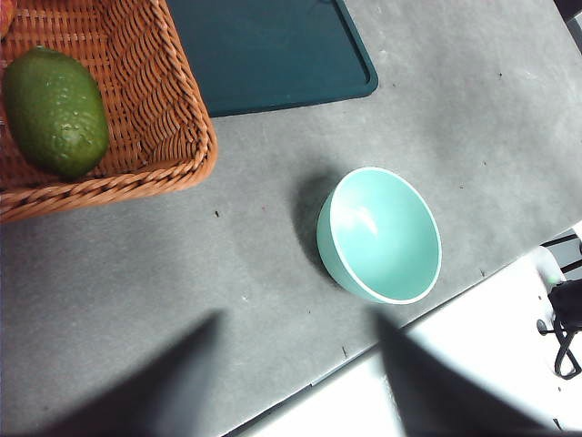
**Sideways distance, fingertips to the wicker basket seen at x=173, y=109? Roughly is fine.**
Left by 90 mm.

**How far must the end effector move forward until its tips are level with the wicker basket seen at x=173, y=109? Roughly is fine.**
200 mm.

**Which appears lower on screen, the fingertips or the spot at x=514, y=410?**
The spot at x=514, y=410.

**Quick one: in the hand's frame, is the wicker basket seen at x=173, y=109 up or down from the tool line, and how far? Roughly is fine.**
Up by 40 mm.

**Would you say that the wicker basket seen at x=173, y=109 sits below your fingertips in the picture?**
No.

